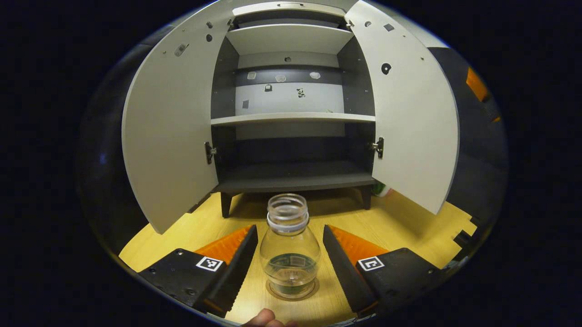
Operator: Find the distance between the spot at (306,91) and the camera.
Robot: about 0.556 m
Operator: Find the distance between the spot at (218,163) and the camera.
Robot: about 0.366 m
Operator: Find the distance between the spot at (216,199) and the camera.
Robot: about 0.514 m
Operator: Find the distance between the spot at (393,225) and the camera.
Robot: about 0.313 m
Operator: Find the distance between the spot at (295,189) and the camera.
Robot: about 0.373 m
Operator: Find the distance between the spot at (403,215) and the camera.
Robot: about 0.341 m
